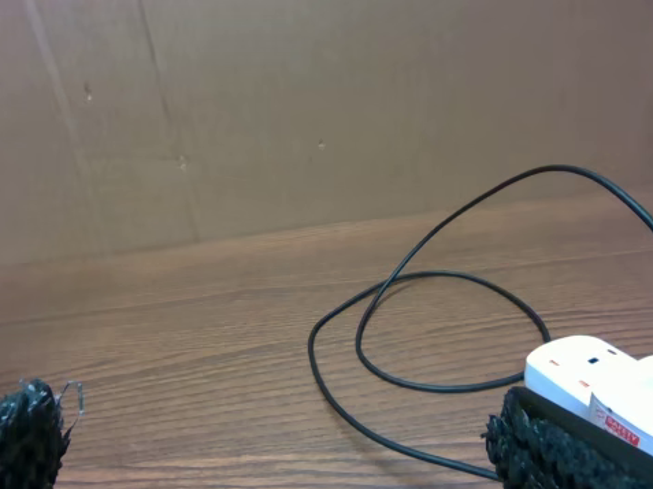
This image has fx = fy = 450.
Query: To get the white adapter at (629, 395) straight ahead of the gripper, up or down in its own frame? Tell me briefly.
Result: Go down.
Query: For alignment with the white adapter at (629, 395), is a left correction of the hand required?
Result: No.
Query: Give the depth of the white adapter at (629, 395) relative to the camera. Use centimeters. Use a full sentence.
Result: The distance from the camera to the white adapter at (629, 395) is 24cm.
